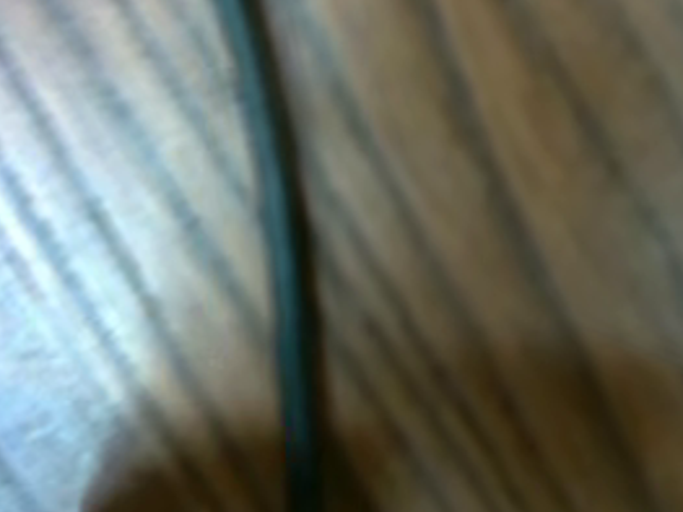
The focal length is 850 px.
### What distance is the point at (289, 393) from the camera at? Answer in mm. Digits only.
99

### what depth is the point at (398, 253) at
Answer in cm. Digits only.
9.3

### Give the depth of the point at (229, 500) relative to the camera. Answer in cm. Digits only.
10.3

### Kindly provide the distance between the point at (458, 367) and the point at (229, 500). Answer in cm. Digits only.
3.2

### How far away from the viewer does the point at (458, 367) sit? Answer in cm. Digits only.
9.5

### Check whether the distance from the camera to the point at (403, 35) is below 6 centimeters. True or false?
False.

